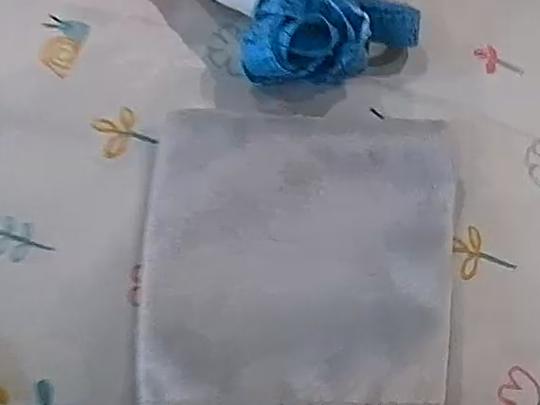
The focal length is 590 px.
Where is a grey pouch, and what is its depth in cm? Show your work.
Pixel: (297, 307)
Endpoints: (136, 308), (450, 319)
Span in pixels = √((450 − 136)² + (319 − 308)²) = 314 px
Actual span ≈ 7.8 cm
Depth = focal length × actual span ÷ span in pixels = 590 × 7.8 ÷ 314 = 14.7 cm
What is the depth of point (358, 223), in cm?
14.6
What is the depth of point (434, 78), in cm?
15.9
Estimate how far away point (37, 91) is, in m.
0.15
